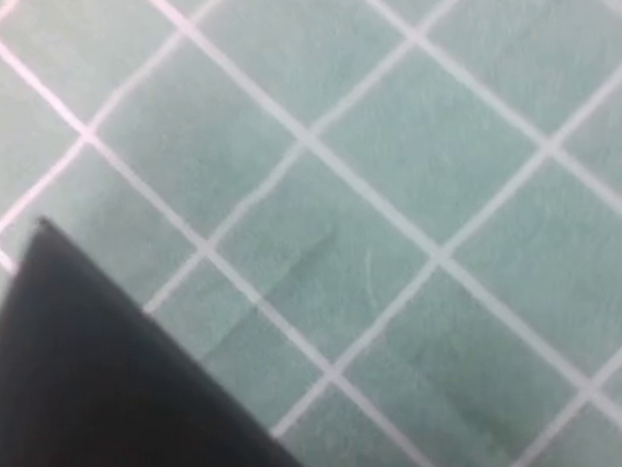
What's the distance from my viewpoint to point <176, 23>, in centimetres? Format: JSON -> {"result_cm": 28.9}
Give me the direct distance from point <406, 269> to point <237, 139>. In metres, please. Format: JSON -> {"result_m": 0.062}
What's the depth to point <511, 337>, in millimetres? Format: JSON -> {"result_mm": 238}
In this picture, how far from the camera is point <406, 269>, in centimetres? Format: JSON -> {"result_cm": 25.0}
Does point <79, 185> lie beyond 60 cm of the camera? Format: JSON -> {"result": false}
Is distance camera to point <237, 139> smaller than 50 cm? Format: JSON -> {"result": true}
